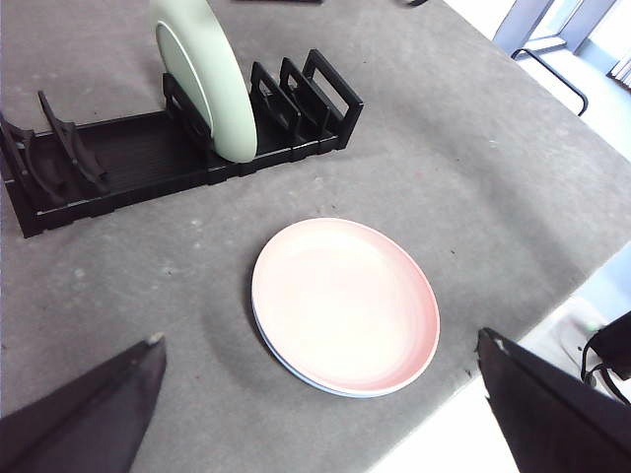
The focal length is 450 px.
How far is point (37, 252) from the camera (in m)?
0.424
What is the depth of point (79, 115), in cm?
53.4
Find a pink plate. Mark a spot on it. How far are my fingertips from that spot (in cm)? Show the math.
Where the fingertips would meet: pixel (326, 344), depth: about 12.3 cm
Pink plate: pixel (345, 304), depth: about 48.6 cm
Forward = object depth - fingertip depth = 48.6 - 12.3 = 36.3 cm
Right of the fingertips: about 2.3 cm
Down from the fingertips: about 4.4 cm
Distance = sqrt(forward^2 + right^2 + down^2) = sqrt(36.3^2 + 2.3^2 + 4.4^2) = 36.6 cm
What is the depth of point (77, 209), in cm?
44.4
